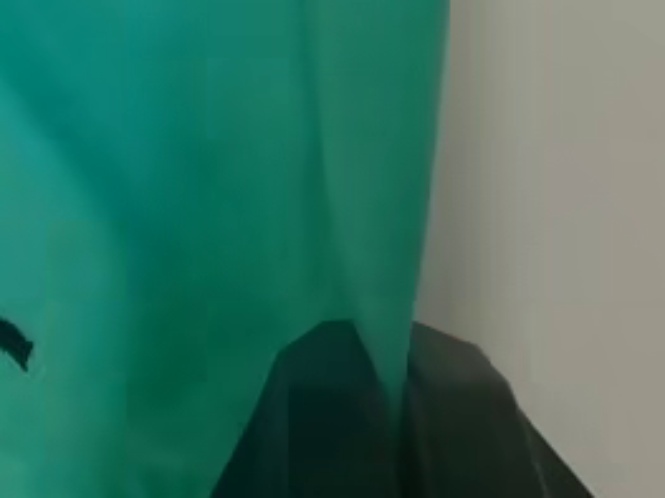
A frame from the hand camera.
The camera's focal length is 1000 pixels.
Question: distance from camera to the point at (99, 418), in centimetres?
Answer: About 12.1 cm

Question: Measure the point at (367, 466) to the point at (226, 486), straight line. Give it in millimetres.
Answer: About 10 mm

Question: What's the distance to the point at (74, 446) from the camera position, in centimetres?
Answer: About 12.3 cm

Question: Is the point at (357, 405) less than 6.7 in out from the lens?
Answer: Yes

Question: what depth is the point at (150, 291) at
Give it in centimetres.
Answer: About 11.9 cm

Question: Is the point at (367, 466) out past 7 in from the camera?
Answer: No

